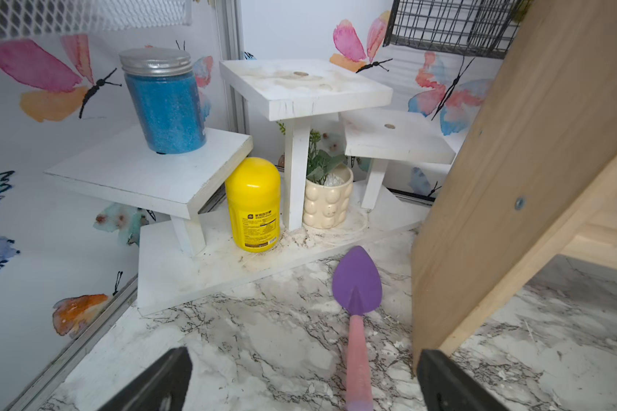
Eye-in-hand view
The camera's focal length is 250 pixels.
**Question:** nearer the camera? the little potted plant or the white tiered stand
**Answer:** white tiered stand

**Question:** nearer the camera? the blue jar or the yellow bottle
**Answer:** blue jar

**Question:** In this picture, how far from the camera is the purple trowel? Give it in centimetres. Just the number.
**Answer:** 34.9

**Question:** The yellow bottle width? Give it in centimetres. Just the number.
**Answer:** 6.7

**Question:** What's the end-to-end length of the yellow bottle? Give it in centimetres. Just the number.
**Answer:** 12.7

